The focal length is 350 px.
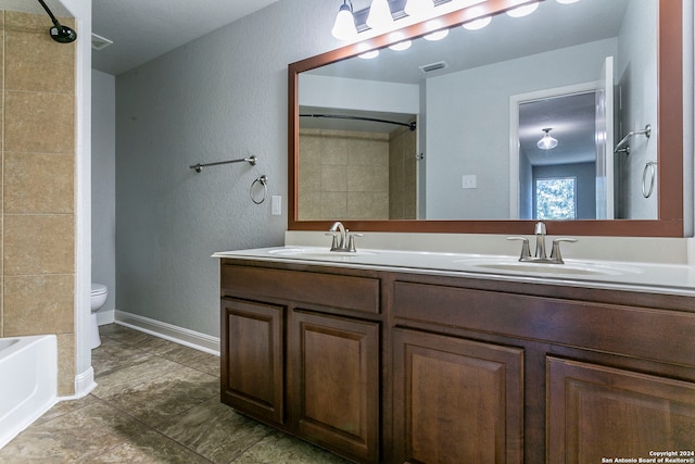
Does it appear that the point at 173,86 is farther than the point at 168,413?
Yes

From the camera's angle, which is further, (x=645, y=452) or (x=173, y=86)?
(x=173, y=86)

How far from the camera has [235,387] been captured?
161 centimetres

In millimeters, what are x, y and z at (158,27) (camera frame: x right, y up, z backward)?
(-1320, 1422, -2467)

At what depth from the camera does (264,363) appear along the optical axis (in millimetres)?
1488

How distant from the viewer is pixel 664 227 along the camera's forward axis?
3.87 feet

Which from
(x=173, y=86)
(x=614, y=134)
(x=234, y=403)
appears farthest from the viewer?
(x=173, y=86)

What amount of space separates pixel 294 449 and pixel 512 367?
3.21 ft

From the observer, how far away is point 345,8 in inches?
70.9

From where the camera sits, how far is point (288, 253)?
168 cm

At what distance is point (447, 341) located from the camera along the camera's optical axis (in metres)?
1.06

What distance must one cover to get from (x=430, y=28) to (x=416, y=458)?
5.73ft

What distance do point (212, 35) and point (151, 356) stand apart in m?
2.30

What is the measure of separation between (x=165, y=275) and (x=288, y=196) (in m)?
1.45

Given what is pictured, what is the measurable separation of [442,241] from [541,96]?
72 centimetres

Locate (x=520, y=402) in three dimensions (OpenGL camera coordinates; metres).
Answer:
(0.47, -0.46, -0.95)

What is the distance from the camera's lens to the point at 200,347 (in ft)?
8.59

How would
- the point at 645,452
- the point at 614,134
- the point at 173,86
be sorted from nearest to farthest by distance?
the point at 645,452
the point at 614,134
the point at 173,86

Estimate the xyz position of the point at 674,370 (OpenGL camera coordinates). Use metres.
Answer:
(0.72, -0.30, -0.78)

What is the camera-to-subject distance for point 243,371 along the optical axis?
1.57 m

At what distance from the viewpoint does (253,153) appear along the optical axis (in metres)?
2.29

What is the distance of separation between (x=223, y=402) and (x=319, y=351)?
667 mm

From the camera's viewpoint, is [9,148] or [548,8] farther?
[9,148]
